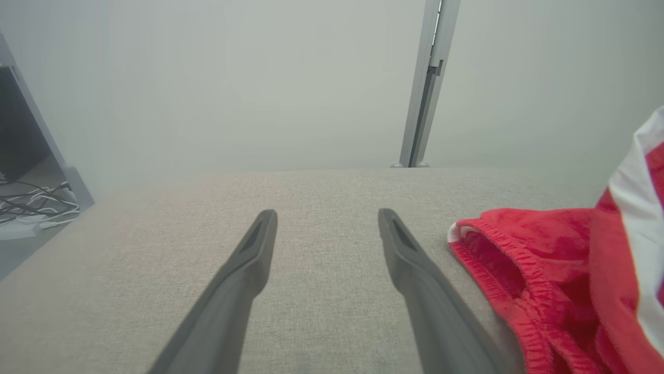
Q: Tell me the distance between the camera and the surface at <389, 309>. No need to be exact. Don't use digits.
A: nineteen centimetres
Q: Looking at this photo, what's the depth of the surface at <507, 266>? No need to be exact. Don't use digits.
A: twenty centimetres
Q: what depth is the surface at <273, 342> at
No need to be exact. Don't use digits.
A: seventeen centimetres
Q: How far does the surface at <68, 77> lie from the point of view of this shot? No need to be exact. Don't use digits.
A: fifty-eight centimetres
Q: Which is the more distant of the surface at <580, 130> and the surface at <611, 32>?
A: the surface at <580, 130>
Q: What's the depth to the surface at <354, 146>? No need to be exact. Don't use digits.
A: seventy centimetres
